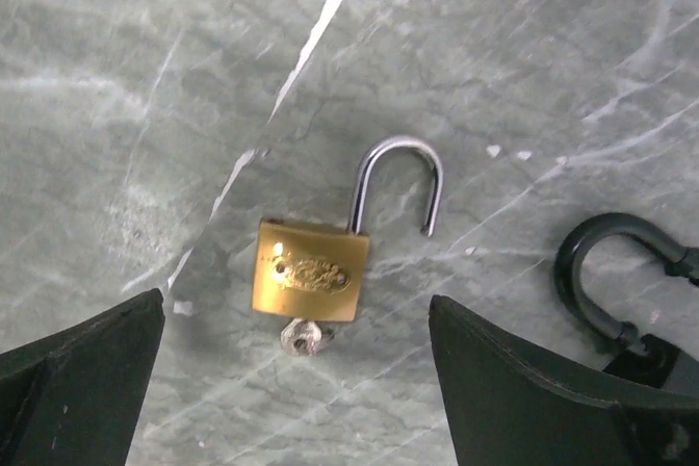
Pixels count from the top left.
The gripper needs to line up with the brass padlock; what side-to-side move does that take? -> 0.6 cm to the right.
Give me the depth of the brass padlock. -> 14.8 cm.
